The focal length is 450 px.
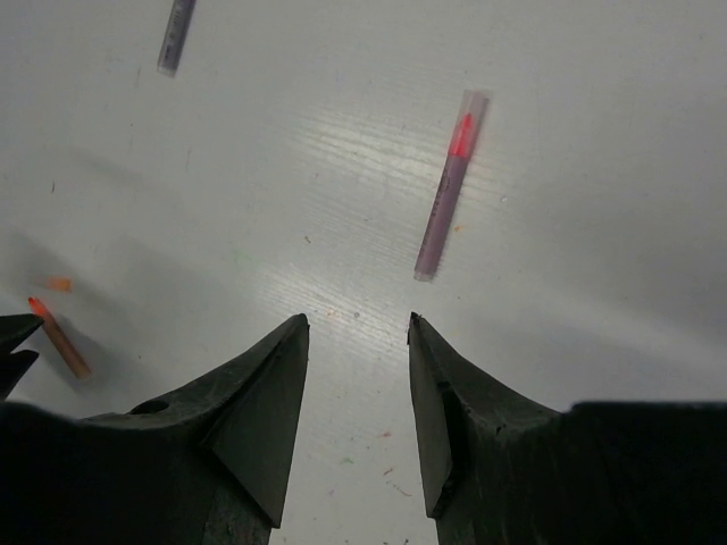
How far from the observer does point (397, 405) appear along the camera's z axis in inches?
12.10

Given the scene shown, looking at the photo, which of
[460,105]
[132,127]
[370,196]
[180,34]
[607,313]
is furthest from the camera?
[132,127]

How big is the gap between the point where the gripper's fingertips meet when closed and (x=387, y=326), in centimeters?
15.7

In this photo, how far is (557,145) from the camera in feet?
0.841

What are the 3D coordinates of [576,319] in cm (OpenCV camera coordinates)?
(11.9, 2.9, 26.0)

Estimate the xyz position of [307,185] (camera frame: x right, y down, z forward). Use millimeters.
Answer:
(-47, -60, 318)

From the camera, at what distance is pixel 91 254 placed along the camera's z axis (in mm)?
406

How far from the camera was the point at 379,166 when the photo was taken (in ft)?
0.974

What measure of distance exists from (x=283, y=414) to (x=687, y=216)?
0.776 ft

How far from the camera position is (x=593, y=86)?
9.72 inches

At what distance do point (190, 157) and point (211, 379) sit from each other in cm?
30.8

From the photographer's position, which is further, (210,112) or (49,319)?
(49,319)

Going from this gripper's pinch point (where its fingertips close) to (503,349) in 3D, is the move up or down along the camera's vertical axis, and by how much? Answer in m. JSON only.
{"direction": "down", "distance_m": 0.031}

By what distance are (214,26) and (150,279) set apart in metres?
0.211

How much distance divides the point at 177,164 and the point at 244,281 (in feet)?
0.367

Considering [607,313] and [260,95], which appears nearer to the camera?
[607,313]

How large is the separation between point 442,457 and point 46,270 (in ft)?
1.591

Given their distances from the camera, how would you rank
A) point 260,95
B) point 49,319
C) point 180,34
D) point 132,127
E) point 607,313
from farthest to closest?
1. point 49,319
2. point 132,127
3. point 180,34
4. point 260,95
5. point 607,313

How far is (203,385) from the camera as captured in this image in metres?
0.087

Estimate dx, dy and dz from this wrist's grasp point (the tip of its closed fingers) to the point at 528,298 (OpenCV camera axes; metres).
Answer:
(0.099, -0.001, 0.120)

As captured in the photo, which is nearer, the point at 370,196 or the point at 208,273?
the point at 370,196

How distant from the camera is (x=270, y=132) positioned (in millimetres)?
325

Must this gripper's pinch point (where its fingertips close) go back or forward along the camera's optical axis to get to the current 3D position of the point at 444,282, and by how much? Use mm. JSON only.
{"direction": "forward", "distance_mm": 138}

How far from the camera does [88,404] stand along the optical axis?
1.397ft

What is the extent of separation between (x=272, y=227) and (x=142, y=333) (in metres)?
0.165

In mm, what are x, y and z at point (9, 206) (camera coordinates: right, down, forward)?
(-364, -64, 443)

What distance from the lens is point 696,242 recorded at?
0.772 ft
